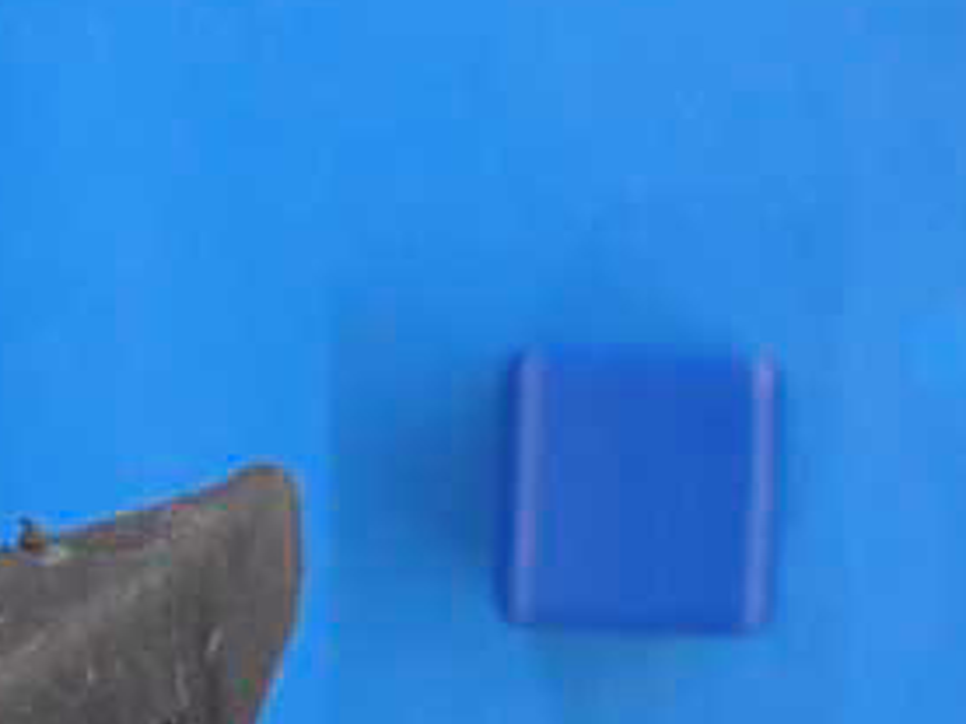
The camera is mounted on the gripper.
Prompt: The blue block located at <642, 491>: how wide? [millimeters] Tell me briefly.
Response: Looks like 38 mm.

